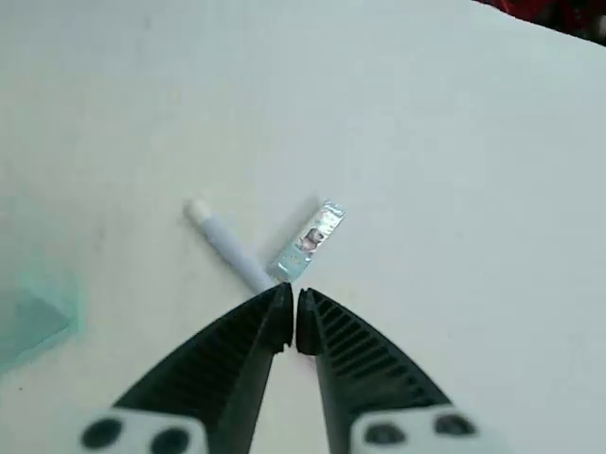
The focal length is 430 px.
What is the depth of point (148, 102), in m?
0.27
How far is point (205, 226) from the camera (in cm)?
25.9
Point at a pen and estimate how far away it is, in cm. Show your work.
Position in the image: (226, 249)
Edges: (218, 254), (236, 238)
Apparent span = √((236 − 218)² + (254 − 238)²) = 24 px
True span ≈ 1.5 cm
Distance = focal length × true span / apparent span = 430 × 1.5 / 24 = 26.9 cm
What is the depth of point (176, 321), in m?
0.24
